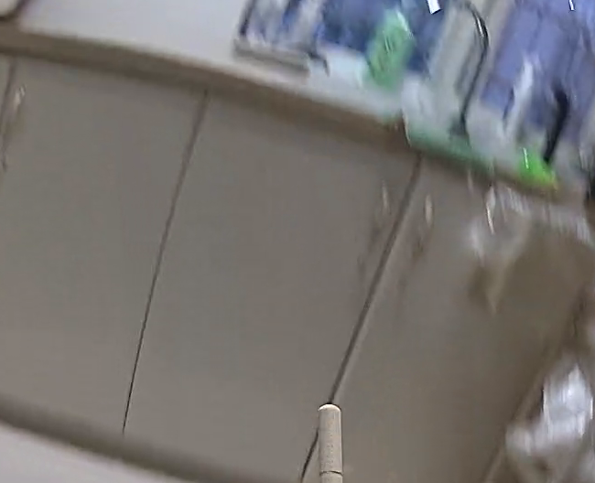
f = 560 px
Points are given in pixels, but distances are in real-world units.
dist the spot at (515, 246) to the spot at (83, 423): 883 mm
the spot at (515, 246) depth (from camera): 834 mm
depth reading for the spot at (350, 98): 1474 mm
